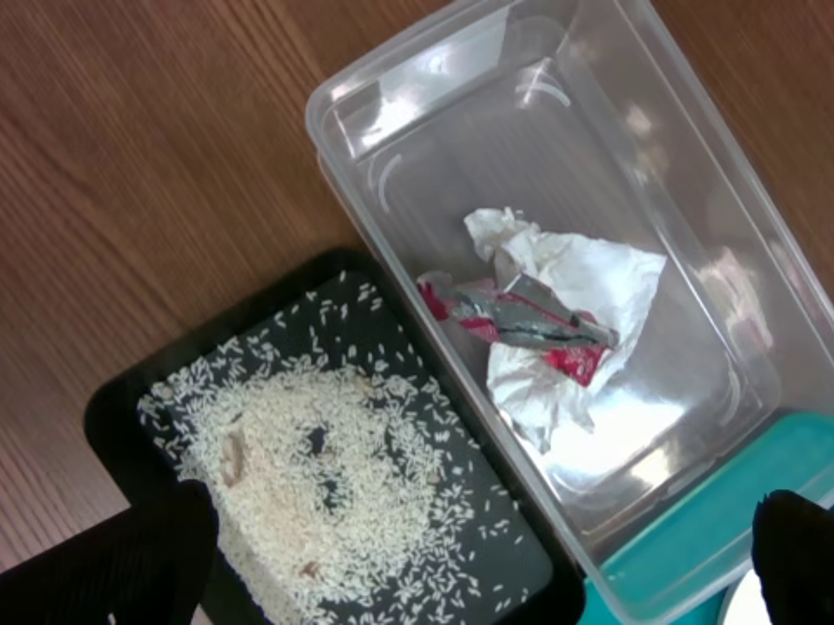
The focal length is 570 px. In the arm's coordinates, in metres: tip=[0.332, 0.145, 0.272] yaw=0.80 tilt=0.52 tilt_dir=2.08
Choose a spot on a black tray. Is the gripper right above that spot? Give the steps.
Black tray: at (122, 434)
Going straight down, the gripper lands at: (418, 384)
Offset right in the image ≈ -0.179 m
Offset up in the image ≈ -0.030 m
Image right, in the arm's axes = (cos(yaw), sin(yaw)) = (cos(0.80), sin(0.80)) = (0.697, 0.717)
Image up, in the arm's axes = (-sin(yaw), cos(yaw)) = (-0.717, 0.697)
Move = offset right × image right + offset up × image up = -0.179 × (0.697, 0.717) + (-0.030) × (-0.717, 0.697) = (-0.103, -0.149) m
New position = tip + move = (0.332, 0.145) + (-0.103, -0.149) = (0.229, -0.004) m
Length of the move = √((-0.103)² + (-0.149)²) = 0.181 m
Lined up (within 0.02 m)? 0.181 ≥ 0.02, so no
